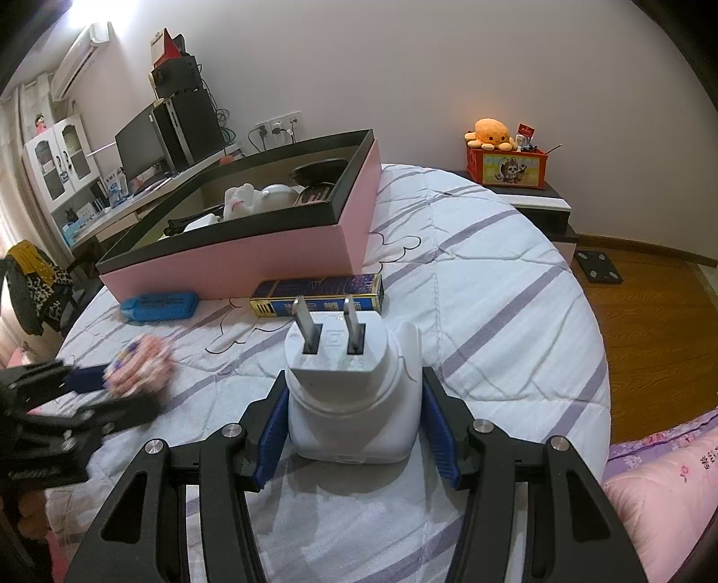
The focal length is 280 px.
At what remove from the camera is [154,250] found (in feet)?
0.56

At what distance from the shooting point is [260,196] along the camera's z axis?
0.20m

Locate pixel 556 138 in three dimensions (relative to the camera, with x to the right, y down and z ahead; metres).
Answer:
(0.946, -0.785, 0.842)

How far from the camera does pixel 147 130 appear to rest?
0.95 m

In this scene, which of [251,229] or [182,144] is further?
[182,144]

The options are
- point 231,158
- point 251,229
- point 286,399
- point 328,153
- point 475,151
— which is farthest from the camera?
point 231,158

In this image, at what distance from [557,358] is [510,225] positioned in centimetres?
12.3

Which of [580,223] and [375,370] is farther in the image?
[580,223]

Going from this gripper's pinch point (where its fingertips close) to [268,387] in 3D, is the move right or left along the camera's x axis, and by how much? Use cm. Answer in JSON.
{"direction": "left", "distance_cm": 4.3}

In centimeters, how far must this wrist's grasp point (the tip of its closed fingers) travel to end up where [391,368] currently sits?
5.0

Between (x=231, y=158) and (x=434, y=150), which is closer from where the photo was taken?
(x=231, y=158)

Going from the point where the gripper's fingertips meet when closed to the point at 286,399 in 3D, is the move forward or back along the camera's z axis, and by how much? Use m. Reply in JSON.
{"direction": "back", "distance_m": 0.034}

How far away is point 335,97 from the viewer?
0.96 metres

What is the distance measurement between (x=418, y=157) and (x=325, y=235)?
1.21 m

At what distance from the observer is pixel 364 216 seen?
19.6cm

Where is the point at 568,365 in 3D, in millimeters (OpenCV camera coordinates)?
(100, 27, 98)

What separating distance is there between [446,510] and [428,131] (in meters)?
1.30

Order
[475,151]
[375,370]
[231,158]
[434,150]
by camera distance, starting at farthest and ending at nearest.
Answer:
1. [434,150]
2. [231,158]
3. [475,151]
4. [375,370]

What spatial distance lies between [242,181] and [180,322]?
0.847 feet

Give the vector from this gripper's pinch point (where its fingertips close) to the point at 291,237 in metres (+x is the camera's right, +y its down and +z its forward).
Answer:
(-0.036, -0.075, 0.019)

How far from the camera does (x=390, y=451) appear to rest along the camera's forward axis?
0.271ft

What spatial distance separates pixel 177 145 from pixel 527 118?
155.6cm

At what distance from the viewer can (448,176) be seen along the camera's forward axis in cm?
26.9

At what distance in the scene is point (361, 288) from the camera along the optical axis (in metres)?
0.15

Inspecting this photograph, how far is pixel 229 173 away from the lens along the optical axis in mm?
347

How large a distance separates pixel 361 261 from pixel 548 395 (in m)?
0.14

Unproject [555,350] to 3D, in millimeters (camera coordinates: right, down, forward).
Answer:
(97, 21, 106)
